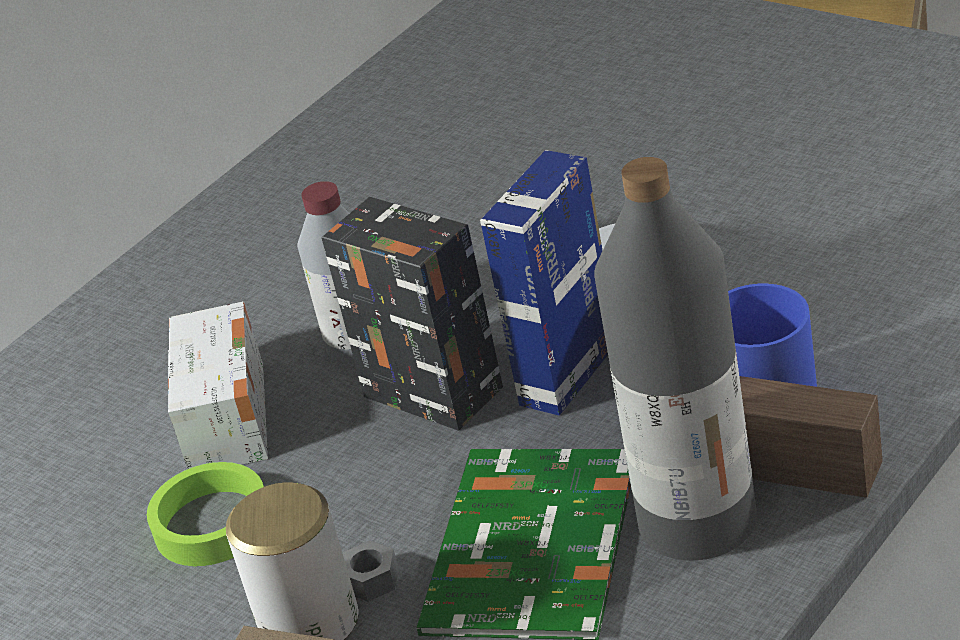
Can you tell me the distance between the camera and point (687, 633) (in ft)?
4.823

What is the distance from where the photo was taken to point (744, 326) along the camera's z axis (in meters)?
1.649

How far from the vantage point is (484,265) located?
1869 millimetres

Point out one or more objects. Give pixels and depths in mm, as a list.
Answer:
- can (292, 562): 1458 mm

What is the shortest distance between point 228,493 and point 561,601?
318 millimetres

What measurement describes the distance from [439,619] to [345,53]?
237.8 centimetres

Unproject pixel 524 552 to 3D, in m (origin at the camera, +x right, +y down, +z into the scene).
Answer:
(0.033, 0.171, 1.551)

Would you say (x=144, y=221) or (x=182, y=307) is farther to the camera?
(x=144, y=221)

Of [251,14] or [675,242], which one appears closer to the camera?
[675,242]

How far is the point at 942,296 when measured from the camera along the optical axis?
172.0cm

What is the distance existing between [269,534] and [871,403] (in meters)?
0.444

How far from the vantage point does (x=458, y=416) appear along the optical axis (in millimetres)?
1684

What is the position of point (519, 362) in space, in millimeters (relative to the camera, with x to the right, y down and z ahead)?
(31, 34, 1669)

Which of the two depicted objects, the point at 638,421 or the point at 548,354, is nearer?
the point at 638,421

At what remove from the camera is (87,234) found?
3.440m

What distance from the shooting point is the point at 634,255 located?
4.555ft

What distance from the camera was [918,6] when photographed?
266.0 centimetres

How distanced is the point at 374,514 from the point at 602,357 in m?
0.239
